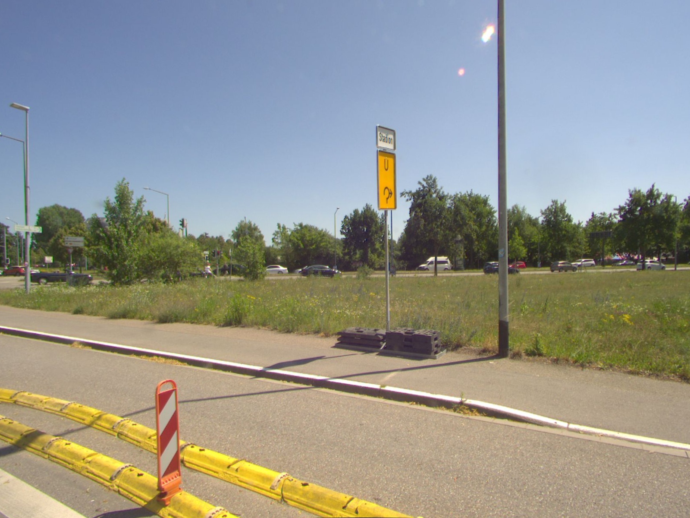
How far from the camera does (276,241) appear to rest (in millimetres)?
70675

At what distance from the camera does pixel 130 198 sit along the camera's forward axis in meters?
25.2

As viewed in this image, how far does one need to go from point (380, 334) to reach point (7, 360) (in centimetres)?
625

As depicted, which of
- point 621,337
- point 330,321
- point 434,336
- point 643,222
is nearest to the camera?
point 434,336

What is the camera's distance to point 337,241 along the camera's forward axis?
75800 mm

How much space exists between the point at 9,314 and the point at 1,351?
677cm

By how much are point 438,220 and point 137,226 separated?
2909 centimetres

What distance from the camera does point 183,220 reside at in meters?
44.3

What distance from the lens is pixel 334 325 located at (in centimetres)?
868

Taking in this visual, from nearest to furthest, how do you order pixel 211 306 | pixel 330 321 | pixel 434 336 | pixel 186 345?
1. pixel 434 336
2. pixel 186 345
3. pixel 330 321
4. pixel 211 306

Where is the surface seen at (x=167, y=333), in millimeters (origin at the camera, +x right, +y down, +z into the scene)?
(-3811, 1547, 9255)

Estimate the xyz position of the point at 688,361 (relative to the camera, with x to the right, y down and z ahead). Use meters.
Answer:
(4.47, 1.27, 5.31)

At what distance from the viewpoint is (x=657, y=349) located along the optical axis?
19.9 feet

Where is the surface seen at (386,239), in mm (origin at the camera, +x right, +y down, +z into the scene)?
(7063, -3073, 71273)

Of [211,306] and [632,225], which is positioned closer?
[211,306]

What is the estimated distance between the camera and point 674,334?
7.23 meters

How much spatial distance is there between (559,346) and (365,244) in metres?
64.0

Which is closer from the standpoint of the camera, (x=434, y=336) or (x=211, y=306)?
(x=434, y=336)

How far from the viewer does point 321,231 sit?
225ft

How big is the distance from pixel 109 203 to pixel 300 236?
4495 cm

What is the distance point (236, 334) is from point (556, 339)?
6.03 metres

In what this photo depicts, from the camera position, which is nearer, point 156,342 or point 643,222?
point 156,342

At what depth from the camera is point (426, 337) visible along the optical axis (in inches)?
252
